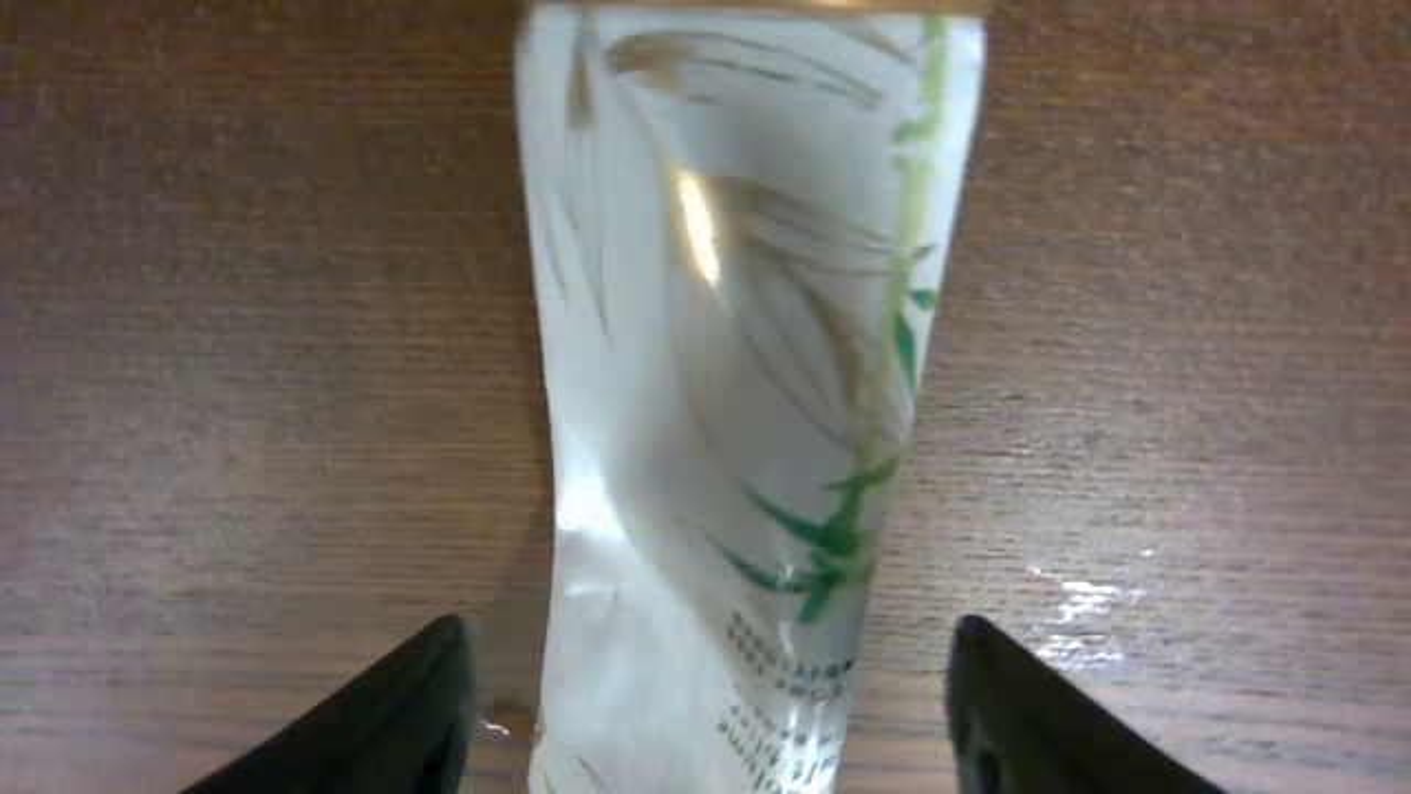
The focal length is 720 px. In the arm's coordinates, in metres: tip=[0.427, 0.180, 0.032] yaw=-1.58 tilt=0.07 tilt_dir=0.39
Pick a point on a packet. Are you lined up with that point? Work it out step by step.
Packet: at (746, 133)
Where the gripper would land: (702, 562)
Gap right in the picture ≈ 0.004 m
Gap up in the picture ≈ 0.065 m
Picture right, in the arm's axes = (cos(yaw), sin(yaw)) = (cos(-1.58), sin(-1.58)) = (-0.009, -1.000)
Picture up, in the arm's axes = (-sin(yaw), cos(yaw)) = (1.000, -0.009)
Move = gap right × picture right + gap up × picture up = 0.004 × (-0.009, -1.000) + 0.065 × (1.000, -0.009) = (0.065, -0.005) m
Target = tip + move = (0.427, 0.180) + (0.065, -0.005) = (0.492, 0.175) m
Length of the move = √(0.065² + (-0.005)²) = 0.065 m
Lined up (within 0.02 m)? 0.065 ≥ 0.02, so no
